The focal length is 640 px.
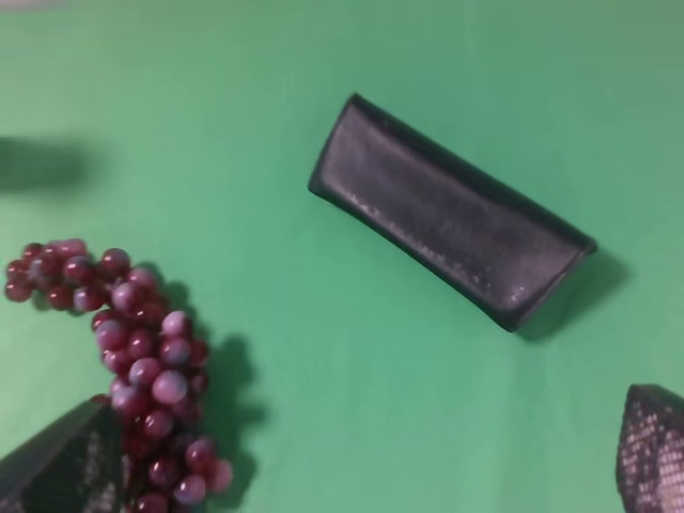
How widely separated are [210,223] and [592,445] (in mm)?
278

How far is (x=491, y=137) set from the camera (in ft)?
1.41

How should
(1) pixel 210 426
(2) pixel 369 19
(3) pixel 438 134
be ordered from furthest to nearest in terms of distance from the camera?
1. (2) pixel 369 19
2. (3) pixel 438 134
3. (1) pixel 210 426

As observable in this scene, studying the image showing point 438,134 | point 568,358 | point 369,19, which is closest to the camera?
point 568,358

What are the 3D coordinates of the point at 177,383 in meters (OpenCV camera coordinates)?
(-0.089, 0.067, 0.354)

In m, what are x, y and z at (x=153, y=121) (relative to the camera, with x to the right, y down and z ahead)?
(-0.141, -0.104, 0.488)

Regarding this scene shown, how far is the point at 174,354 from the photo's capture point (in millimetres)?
366

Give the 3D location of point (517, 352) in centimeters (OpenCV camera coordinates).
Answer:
(10.5, 5.4, 38.1)

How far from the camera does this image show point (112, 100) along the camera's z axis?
19.74 inches

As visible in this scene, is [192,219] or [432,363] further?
[192,219]

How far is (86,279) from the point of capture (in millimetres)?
417

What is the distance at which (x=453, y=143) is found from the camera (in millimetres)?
433

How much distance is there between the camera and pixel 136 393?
1.161 ft

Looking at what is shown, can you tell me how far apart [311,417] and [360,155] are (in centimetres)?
16.3

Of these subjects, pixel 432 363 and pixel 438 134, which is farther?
pixel 438 134

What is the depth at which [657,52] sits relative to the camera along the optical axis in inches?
16.70

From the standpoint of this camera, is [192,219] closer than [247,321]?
No

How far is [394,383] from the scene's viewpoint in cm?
38.9

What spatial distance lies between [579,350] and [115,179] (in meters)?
0.34

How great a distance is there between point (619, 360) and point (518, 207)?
0.340ft

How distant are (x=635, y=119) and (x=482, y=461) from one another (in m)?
0.23

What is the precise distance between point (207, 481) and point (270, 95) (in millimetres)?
269

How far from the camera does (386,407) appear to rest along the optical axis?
386 millimetres
